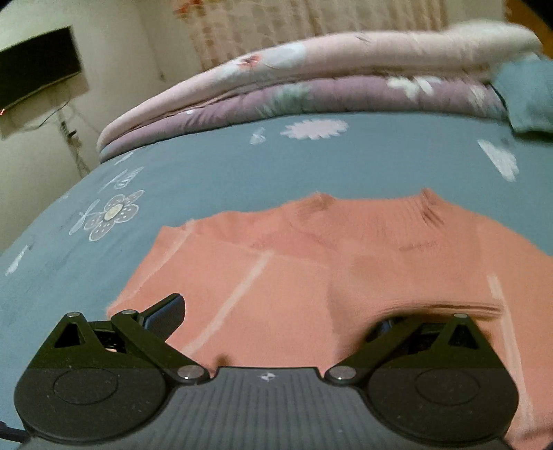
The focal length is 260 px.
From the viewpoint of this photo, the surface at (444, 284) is 0.164m away.
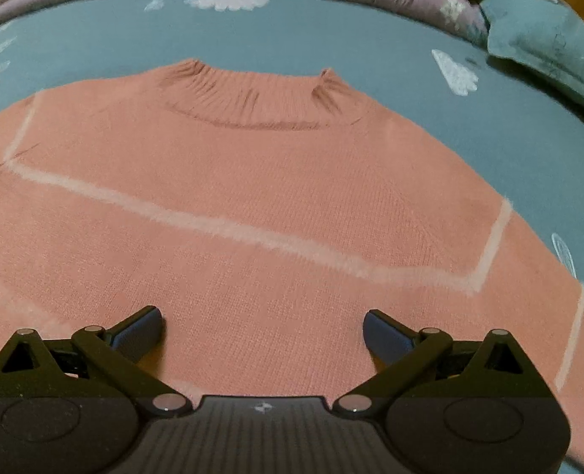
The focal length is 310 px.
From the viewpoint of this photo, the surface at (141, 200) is 0.174m away.
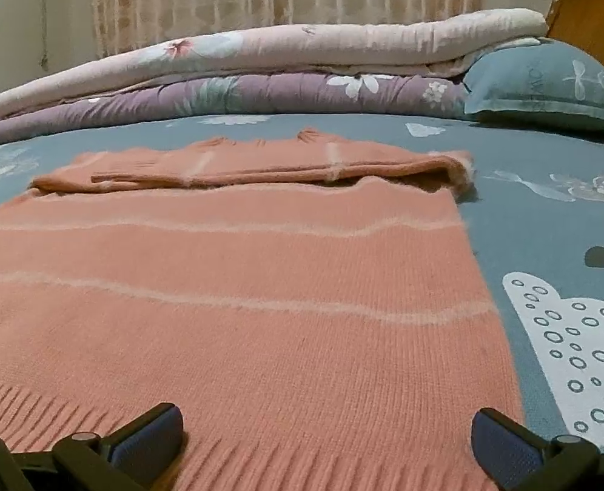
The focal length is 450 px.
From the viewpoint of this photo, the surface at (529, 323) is 0.196m away.
